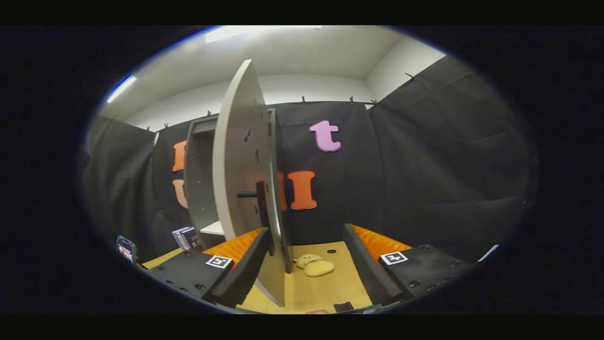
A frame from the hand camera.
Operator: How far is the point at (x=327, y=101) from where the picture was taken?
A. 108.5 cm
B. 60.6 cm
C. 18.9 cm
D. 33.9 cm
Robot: A
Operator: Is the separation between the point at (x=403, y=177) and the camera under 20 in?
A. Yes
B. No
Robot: B
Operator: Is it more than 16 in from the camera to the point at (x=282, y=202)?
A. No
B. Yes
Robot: B
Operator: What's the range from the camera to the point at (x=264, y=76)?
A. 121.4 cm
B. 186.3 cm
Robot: B
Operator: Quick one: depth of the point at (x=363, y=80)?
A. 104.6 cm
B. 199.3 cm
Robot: B
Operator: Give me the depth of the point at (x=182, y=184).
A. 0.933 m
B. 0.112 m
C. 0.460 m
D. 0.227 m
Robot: A
